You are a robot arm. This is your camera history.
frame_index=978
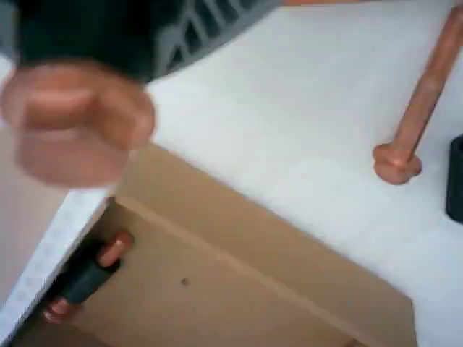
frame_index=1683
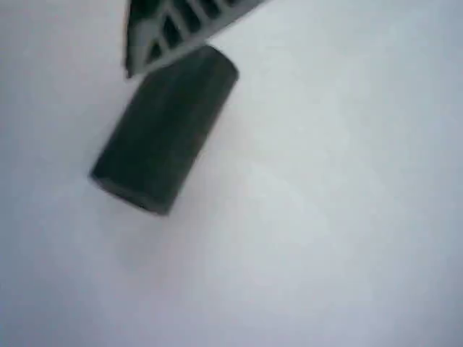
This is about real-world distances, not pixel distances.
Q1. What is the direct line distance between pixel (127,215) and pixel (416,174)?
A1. 16.3cm

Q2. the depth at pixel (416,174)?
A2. 18.2cm

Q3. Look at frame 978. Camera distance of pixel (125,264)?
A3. 25.6cm

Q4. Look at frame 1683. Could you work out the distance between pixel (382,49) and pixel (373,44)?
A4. 0.6cm

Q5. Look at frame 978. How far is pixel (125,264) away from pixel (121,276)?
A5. 1.1cm

